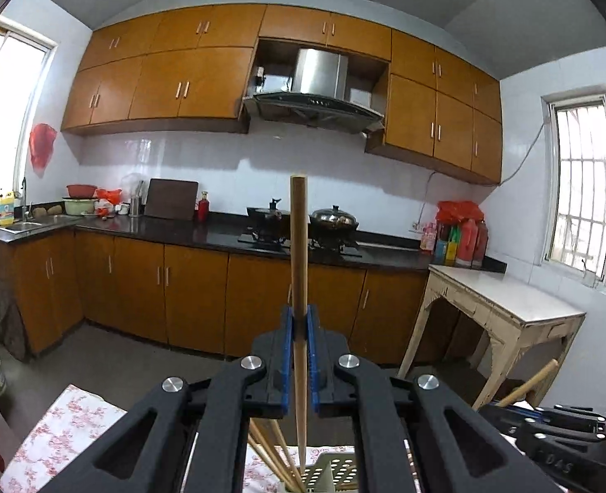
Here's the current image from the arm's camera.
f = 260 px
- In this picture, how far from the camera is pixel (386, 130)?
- ~1.46 metres
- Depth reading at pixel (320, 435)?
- ~1.01 metres
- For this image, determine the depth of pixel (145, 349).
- ~1.35 metres
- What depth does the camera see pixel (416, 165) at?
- ~1.89 metres
